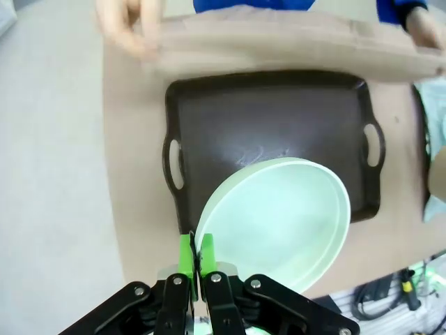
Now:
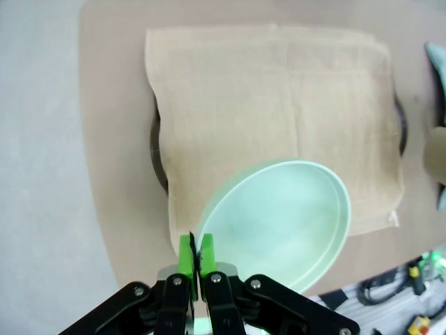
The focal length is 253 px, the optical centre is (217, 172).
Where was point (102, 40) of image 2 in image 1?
[124, 70]
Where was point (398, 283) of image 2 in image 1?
[392, 299]
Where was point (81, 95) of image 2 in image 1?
[105, 114]
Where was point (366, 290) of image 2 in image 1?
[359, 305]
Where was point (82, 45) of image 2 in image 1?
[107, 72]
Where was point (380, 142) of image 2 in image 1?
[361, 159]
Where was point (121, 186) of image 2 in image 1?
[135, 192]
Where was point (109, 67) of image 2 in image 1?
[130, 92]
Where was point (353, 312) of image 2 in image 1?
hidden
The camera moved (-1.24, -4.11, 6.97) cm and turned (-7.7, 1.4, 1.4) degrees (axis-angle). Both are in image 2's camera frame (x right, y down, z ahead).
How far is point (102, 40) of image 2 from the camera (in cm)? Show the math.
Same point in image 1: (124, 70)
Lens distortion: too large to triangulate
Estimated depth: about 33.0 cm
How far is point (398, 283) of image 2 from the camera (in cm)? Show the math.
Same point in image 1: (392, 299)
Lens distortion: too large to triangulate
Estimated depth: about 61.6 cm
